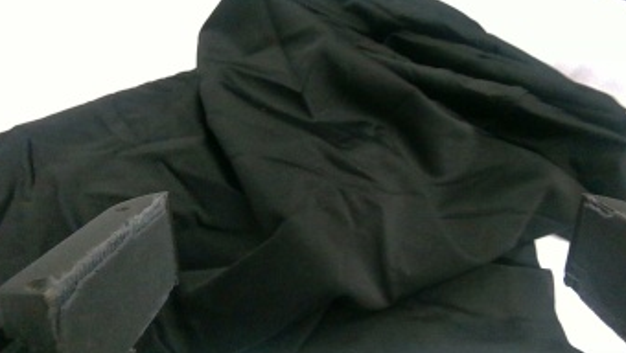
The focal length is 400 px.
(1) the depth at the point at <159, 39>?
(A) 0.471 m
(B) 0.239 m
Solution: (B) 0.239 m
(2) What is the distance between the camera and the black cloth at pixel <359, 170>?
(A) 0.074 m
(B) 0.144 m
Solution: (B) 0.144 m
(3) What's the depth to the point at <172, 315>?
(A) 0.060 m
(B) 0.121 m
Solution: (B) 0.121 m
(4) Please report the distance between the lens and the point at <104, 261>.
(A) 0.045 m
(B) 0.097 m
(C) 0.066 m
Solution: (C) 0.066 m
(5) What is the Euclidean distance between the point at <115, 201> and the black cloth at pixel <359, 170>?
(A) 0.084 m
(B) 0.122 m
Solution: (A) 0.084 m
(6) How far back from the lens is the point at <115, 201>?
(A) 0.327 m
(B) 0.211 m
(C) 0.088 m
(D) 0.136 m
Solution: (D) 0.136 m
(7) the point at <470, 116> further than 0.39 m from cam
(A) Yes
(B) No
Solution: (B) No
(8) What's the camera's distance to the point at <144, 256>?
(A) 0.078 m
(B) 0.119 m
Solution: (A) 0.078 m
